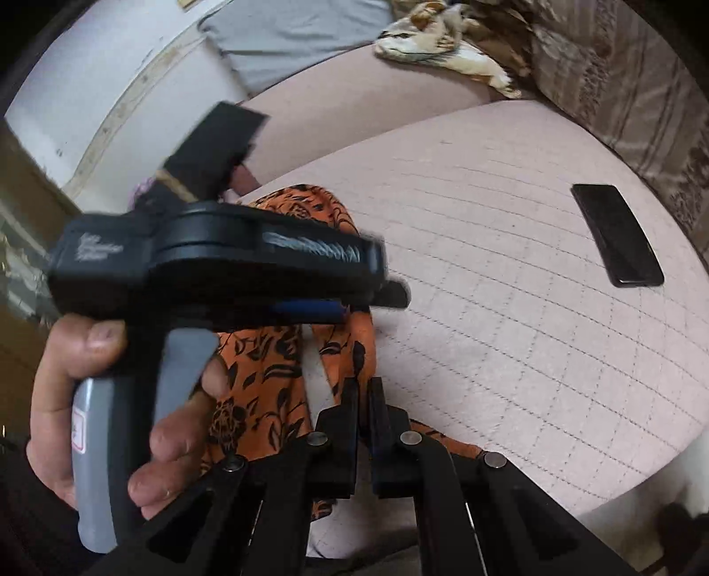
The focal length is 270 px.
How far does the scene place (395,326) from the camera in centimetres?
25.2

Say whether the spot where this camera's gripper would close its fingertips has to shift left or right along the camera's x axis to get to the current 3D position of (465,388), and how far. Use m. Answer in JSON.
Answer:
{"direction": "right", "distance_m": 0.083}

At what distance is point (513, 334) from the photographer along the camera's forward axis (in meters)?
0.201

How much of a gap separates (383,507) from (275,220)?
204 mm

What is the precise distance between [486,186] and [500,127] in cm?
21.0

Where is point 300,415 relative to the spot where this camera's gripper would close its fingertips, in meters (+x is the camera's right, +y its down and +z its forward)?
(-0.048, 0.049, 0.081)

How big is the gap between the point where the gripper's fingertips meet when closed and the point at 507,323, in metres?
0.151

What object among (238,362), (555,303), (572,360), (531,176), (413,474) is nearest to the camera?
(413,474)

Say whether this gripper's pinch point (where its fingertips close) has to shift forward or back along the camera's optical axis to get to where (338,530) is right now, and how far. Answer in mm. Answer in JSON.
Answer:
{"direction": "forward", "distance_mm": 40}

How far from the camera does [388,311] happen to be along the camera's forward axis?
10.36 inches

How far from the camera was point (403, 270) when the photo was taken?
28.3 cm

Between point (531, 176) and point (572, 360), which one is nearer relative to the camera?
point (572, 360)

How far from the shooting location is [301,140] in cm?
54.5

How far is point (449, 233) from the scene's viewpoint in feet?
0.934

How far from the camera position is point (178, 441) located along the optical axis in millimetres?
73

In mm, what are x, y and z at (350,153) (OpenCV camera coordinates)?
(-17, -338, 512)

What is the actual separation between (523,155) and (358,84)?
0.399 metres

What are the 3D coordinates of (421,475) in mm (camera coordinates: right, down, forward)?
(18, 46, 66)

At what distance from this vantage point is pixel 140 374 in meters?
0.073

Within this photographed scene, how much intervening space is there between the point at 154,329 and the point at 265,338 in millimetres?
171

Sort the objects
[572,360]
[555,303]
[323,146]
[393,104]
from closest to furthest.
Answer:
[572,360] → [555,303] → [393,104] → [323,146]

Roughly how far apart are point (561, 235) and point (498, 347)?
0.493 feet

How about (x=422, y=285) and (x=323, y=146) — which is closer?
(x=422, y=285)

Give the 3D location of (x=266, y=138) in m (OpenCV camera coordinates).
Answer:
(-0.222, -0.417, 0.536)

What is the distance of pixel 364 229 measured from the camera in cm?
34.4

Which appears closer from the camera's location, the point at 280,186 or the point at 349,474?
the point at 349,474

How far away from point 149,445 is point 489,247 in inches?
11.94
